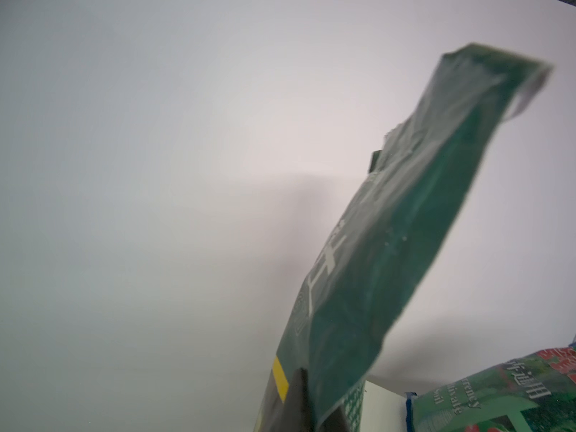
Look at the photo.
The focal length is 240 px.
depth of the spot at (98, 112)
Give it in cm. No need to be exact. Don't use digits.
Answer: Thirty-six centimetres.
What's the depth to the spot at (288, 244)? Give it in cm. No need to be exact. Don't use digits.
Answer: Thirty-nine centimetres.
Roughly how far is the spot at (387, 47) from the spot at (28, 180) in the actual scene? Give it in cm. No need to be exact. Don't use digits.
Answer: Fifty-two centimetres.
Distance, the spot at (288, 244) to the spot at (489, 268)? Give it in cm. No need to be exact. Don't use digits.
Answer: Thirty-six centimetres.
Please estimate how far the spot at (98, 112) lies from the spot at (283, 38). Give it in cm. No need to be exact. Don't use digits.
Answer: Twenty-six centimetres.
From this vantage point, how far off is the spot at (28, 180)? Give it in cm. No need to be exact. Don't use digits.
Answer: Thirty-seven centimetres.
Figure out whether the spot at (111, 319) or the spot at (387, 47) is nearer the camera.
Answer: The spot at (387, 47).
